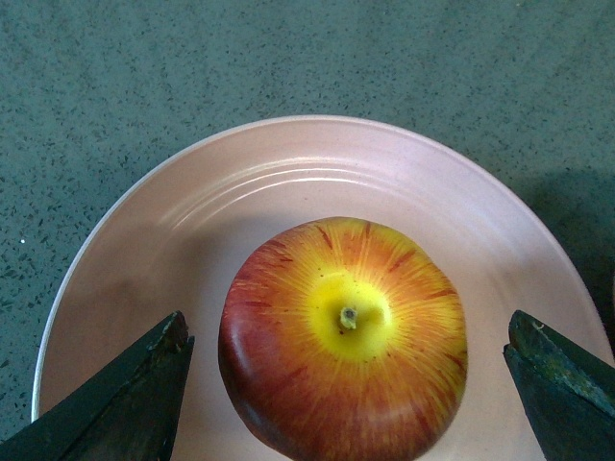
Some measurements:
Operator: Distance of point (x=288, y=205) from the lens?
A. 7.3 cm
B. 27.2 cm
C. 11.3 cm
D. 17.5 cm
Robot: D
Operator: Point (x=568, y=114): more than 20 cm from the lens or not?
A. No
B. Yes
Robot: B
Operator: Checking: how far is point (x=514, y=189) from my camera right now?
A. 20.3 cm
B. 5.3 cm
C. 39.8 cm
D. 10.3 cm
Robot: A
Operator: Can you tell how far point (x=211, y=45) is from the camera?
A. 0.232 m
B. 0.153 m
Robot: A
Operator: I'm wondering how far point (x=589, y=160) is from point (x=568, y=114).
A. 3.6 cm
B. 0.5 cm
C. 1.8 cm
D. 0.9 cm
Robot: A
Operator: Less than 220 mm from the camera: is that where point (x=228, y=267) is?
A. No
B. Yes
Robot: B
